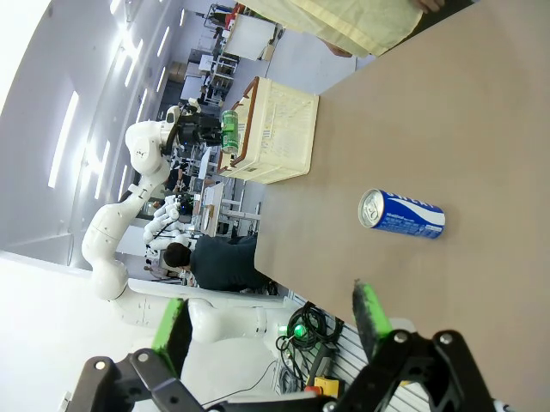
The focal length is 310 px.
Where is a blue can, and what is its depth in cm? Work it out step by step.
Position in the image: (403, 214)
Edge pixels: (398, 233), (405, 197)
Apparent size = sqrt((405 - 398)^2 + (233 - 197)^2) = 37 px
True size: about 5.0 cm
Depth = focal length * true size / apparent size = 310 * 5.0 / 37 = 41.9 cm
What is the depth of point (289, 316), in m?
1.037
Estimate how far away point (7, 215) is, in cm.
180.5
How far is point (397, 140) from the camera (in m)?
0.552
